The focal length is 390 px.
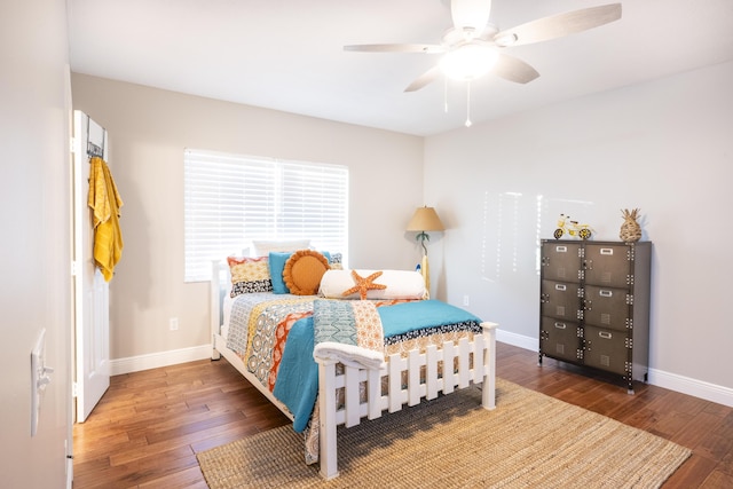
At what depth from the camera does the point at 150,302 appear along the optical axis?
11.6ft

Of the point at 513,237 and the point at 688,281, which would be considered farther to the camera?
the point at 513,237

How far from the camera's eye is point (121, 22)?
240 cm

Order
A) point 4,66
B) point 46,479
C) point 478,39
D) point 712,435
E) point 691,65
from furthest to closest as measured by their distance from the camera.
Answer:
point 691,65
point 712,435
point 478,39
point 46,479
point 4,66

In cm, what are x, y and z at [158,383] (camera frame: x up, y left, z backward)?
(-115, 172, -322)

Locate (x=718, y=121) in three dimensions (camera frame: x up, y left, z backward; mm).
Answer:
(923, -2653, -2926)

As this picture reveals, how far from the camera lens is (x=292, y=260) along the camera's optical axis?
3.54 meters

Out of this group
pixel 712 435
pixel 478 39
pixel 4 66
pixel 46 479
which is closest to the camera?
pixel 4 66

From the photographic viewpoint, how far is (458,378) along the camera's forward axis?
2.57 m

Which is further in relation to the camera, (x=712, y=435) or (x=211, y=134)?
(x=211, y=134)

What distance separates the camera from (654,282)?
327 cm

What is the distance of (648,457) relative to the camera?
219 cm

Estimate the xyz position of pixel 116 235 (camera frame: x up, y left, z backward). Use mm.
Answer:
(69, 1874, -2908)

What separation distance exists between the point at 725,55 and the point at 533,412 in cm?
289

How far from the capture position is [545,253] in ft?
12.0

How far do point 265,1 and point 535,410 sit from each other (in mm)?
3131

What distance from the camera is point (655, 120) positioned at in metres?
3.23

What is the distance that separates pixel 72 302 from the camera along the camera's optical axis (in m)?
2.55

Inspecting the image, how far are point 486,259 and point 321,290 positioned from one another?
225 centimetres

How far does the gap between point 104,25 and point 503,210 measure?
3.87m

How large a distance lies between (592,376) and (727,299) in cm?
116

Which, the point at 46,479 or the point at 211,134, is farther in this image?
the point at 211,134

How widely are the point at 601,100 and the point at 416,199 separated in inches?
95.5
